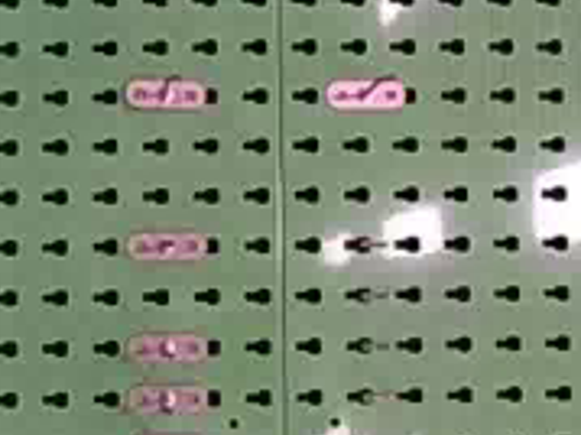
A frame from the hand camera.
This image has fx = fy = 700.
**Question:** Give the 3D distance separating the surface at column 550, row 287 and the surface at column 222, row 241. In inches, please. No need to be exact. Digits only.
**Answer:** 13

**Question:** Could you estimate how far the surface at column 115, row 82 is from the camera in inches? No need to be exact. Digits only.
**Answer:** 27

**Question:** How far does the surface at column 222, row 241 lie from the point of view of this shot in inches? No need to be exact. Digits only.
**Answer:** 27

**Question:** Check whether the distance from the camera to the surface at column 222, row 258 exceeds 60 inches.
**Answer:** Nope

**Question:** i need the depth for the surface at column 209, row 111
In inches, please. No need to be exact. Digits only.
**Answer:** 28

**Question:** Report the depth value at the surface at column 550, row 287. In inches, please. No need to be exact. Digits only.
**Answer:** 29

